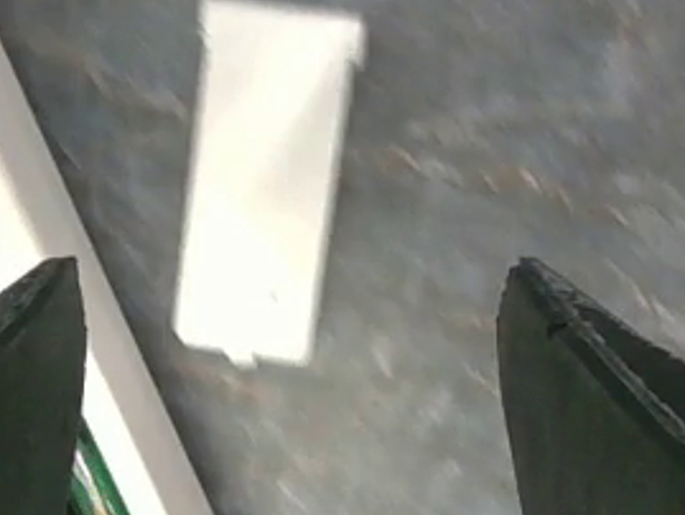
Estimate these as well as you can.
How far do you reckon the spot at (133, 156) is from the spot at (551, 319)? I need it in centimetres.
9.3 cm
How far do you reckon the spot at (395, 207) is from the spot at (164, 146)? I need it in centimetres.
4.1 cm
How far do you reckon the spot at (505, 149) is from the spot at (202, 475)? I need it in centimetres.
8.4 cm
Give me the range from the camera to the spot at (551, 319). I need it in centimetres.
12.0 cm
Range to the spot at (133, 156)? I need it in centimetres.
18.9 cm
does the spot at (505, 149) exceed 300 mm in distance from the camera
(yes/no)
no
